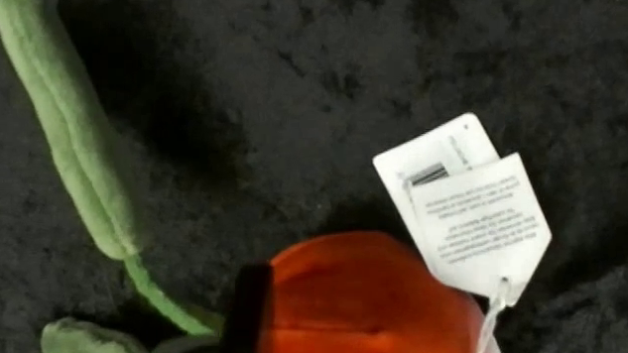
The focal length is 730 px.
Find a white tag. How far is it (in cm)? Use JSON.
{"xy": [482, 235], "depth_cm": 20.3}
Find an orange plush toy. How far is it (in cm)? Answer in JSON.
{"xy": [367, 339], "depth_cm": 18.1}
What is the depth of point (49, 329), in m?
0.27
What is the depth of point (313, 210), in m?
0.24
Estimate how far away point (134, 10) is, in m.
0.22
